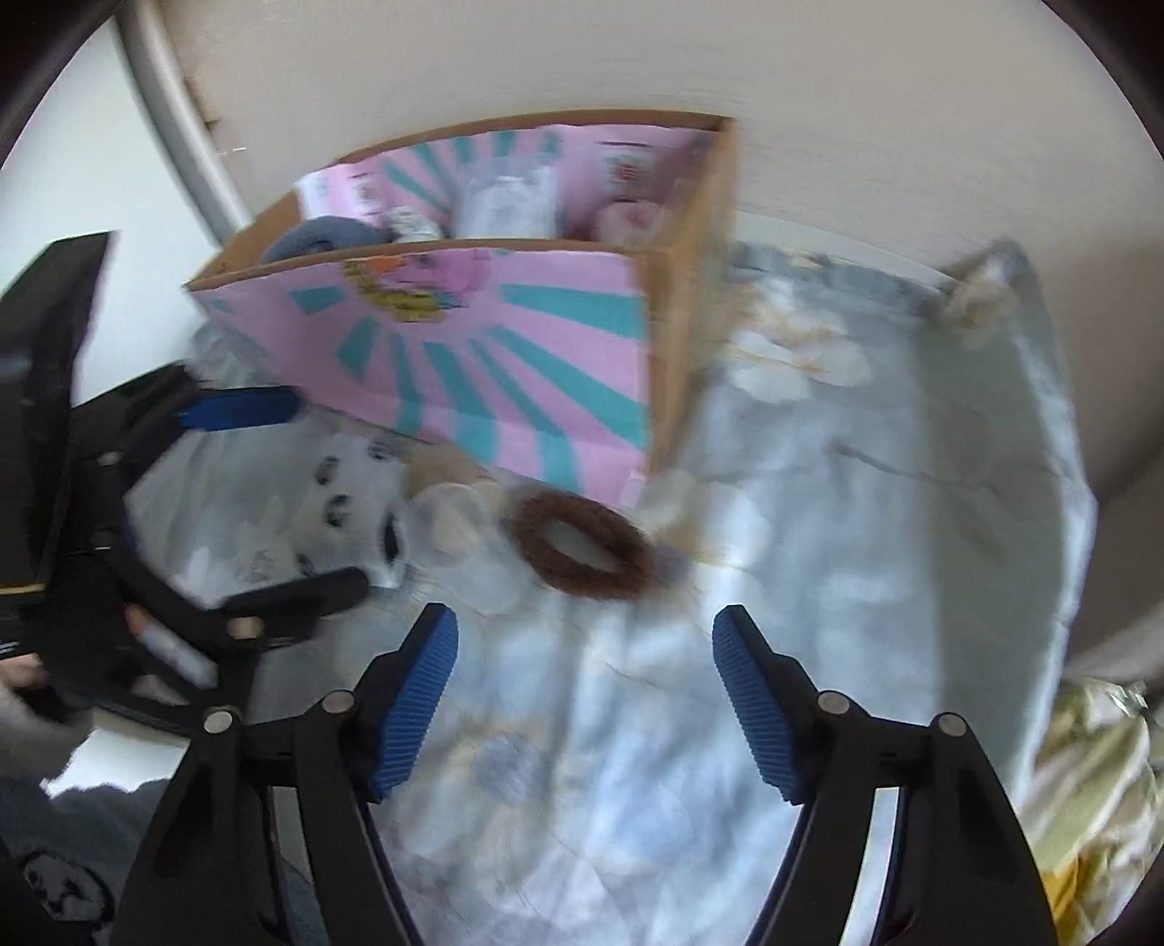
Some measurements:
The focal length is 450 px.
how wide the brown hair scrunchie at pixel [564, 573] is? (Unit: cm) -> 3.4cm.
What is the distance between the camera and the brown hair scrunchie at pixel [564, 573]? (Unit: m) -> 0.154m.
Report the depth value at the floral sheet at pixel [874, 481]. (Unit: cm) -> 15.9cm.
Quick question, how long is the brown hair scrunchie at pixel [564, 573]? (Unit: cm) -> 5.5cm.
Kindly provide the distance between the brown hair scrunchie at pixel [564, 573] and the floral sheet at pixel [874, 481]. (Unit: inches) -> 5.2in.
